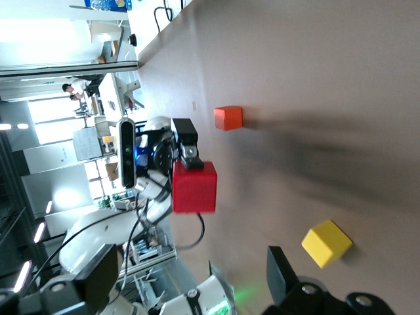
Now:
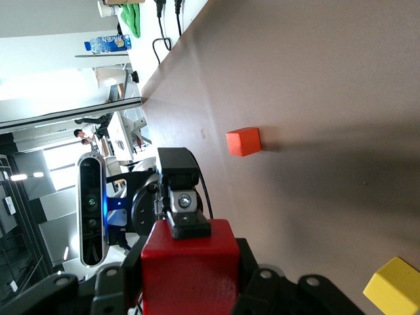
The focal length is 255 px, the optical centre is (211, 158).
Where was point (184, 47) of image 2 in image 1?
[184, 21]
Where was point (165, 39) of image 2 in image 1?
[167, 9]
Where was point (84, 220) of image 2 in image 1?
moved
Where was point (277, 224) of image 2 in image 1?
[248, 191]
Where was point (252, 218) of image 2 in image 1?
[229, 184]
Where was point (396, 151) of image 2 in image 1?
[339, 139]
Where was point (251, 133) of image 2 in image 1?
[235, 111]
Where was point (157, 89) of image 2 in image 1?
[154, 56]
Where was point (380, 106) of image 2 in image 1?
[333, 103]
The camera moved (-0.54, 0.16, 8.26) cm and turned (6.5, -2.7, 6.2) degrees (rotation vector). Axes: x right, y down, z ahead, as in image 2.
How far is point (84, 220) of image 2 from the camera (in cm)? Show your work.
Same point in image 1: it moved, so can't triangulate
Depth ≈ 26.5 cm
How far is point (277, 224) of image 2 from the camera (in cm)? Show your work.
Same point in image 1: (248, 191)
Lens distortion: small
Corrected for the turn = (248, 191) rotated by (-6.5, 2.7, -6.2) degrees = (266, 216)
Shift in x = 266 − 277 = -11 px
Pixels from centre = 266 − 211 = 55 px
Depth = (focal length × move right − pixels from centre × move ahead) / shift = (255 × (-0.54) − 55 × 8.26) / (-11) = (-137.7 − 454.3) / (-11) = -592 / (-11) = 53.8 cm
